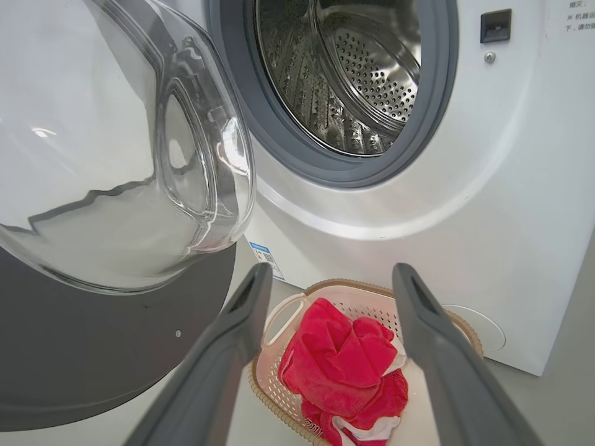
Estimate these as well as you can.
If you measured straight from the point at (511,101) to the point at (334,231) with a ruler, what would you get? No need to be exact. It's about 317 millimetres.
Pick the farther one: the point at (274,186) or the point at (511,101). The point at (274,186) is deeper.
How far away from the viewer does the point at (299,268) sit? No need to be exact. 668 millimetres from the camera.
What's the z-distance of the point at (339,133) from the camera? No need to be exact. Its depth is about 691 millimetres.
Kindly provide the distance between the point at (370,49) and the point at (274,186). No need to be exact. Just about 395 millimetres.
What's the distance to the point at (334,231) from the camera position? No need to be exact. Approximately 516 millimetres.
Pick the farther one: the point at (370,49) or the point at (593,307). I think the point at (370,49).
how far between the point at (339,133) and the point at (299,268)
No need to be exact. Straight line: 323 millimetres.
